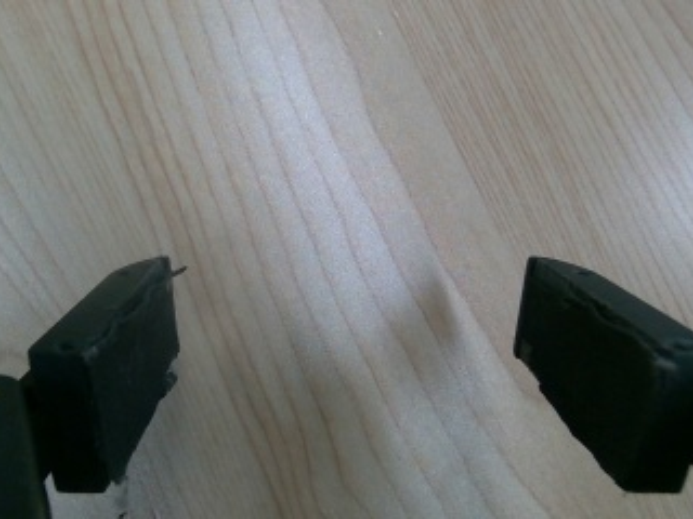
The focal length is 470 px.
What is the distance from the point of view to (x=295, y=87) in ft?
0.424

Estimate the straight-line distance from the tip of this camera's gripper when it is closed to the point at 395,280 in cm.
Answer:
2.0

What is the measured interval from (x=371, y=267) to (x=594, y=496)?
8.6 cm

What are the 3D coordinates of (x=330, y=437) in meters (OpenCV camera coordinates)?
(-0.004, 0.046, 0.120)

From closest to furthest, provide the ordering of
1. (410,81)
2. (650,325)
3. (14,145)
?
1. (650,325)
2. (14,145)
3. (410,81)

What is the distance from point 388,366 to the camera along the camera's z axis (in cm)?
12.5

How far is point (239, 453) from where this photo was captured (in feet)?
0.379

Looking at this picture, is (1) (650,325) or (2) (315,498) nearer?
(1) (650,325)

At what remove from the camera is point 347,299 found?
12.5cm

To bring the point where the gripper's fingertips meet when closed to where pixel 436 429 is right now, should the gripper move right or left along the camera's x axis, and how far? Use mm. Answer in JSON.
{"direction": "right", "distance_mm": 24}

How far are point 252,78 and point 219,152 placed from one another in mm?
23

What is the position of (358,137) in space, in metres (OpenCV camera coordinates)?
(0.003, -0.034, 0.131)

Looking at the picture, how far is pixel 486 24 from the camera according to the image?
0.142 m

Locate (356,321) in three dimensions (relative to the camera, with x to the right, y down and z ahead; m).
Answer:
(0.002, 0.016, 0.125)

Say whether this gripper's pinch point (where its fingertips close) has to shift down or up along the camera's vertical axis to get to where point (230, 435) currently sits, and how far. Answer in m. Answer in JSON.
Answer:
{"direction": "down", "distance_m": 0.038}

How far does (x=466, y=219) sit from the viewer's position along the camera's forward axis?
13.4 centimetres

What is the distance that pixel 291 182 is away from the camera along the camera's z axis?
0.414 ft

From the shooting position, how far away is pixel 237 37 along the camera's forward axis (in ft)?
0.420

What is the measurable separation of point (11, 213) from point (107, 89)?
4.0 cm

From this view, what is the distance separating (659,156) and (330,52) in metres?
0.103

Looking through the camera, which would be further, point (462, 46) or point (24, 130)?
point (462, 46)

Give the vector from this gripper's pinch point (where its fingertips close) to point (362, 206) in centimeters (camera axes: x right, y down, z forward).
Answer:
(0.4, -2.1, 1.6)

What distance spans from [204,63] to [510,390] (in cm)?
12.1

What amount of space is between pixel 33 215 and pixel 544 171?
13.9 cm

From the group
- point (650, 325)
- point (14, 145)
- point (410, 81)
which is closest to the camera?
point (650, 325)

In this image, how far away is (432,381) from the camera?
0.127m

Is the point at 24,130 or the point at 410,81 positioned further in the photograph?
the point at 410,81
